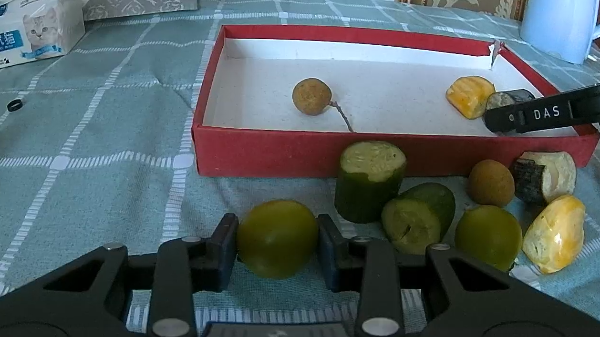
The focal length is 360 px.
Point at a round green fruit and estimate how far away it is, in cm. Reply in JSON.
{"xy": [278, 235], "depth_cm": 12.9}
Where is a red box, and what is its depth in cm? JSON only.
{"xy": [280, 154], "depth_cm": 19.1}
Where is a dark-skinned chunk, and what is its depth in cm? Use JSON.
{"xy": [543, 178], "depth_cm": 16.3}
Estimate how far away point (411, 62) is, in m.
0.354
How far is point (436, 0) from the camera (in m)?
0.720
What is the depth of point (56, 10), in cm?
32.4
